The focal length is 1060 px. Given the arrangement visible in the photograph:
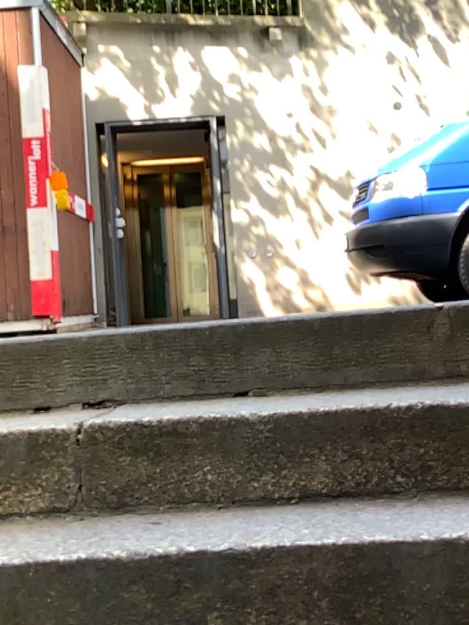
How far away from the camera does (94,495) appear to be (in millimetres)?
1971

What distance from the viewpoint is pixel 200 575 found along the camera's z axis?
1.65 metres

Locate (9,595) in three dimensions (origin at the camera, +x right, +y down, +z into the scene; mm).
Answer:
(-346, 436, 1691)

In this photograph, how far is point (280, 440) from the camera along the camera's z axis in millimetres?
1931

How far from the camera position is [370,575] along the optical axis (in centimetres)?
161

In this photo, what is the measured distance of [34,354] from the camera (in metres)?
2.34

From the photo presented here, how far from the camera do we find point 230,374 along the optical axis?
2.26 meters

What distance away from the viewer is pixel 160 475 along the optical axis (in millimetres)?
1957

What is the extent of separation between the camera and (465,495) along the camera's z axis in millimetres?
1858

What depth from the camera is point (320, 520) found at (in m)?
1.74
